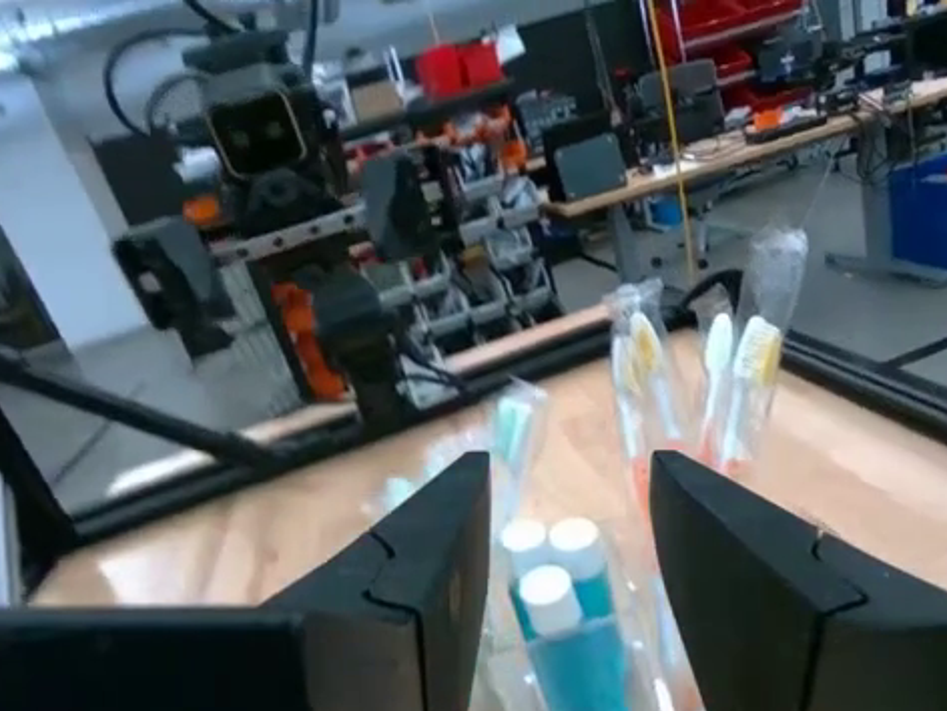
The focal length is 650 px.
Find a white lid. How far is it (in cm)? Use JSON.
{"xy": [524, 539], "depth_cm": 31.5}
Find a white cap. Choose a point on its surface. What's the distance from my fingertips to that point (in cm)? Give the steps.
Where the fingertips would meet: at (572, 475), depth ≈ 10.9 cm
White cap: at (550, 601), depth ≈ 27.6 cm
Forward = object depth - fingertip depth = 27.6 - 10.9 = 16.7 cm
Right of the fingertips ≈ 0.7 cm
Down from the fingertips ≈ 8.2 cm
Distance = √(forward² + right² + down²) = √(16.7² + 0.7² + 8.2²) = 18.6 cm
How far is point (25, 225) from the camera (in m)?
4.608
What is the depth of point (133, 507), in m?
0.674
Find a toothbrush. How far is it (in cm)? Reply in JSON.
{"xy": [759, 340], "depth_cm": 29.4}
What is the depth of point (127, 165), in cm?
403.2
